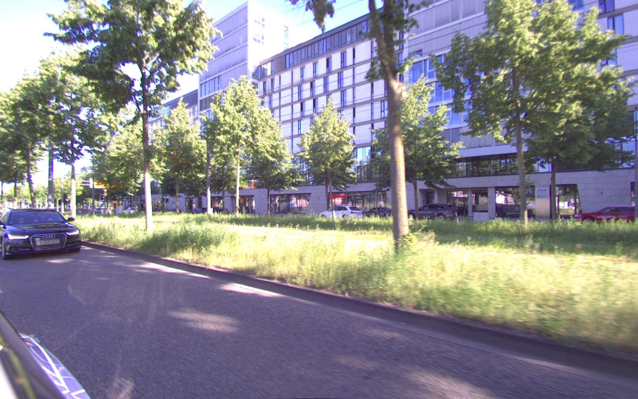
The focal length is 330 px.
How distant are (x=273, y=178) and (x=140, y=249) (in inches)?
1259

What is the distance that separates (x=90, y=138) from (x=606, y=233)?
22951 millimetres

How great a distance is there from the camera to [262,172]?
41.7 metres

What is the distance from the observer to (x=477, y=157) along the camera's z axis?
126 feet

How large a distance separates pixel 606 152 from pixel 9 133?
4125 centimetres

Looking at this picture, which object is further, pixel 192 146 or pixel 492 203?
pixel 492 203

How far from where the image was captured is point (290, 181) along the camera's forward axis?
4229 cm

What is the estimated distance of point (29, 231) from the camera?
33.2 feet

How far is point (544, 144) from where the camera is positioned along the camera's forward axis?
2045 centimetres

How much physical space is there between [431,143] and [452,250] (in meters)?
23.2

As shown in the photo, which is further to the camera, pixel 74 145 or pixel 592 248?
pixel 74 145

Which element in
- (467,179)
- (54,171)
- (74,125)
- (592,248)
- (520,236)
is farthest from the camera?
(467,179)

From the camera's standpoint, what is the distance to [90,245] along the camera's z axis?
465 inches

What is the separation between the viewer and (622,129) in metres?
19.7

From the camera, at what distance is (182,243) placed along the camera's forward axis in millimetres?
8648

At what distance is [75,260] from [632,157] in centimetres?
2880

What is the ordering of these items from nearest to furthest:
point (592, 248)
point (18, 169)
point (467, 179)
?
1. point (592, 248)
2. point (18, 169)
3. point (467, 179)

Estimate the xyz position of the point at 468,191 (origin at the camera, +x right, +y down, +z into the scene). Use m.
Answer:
(19.06, -0.84, 40.98)

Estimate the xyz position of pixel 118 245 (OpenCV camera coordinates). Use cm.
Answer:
(-624, 144, 1055)

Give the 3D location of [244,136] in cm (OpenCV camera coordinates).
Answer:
(-517, -447, 2467)

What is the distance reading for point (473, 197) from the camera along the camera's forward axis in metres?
39.5

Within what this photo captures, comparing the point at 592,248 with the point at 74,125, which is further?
the point at 74,125

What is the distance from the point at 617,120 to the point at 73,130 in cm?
3004
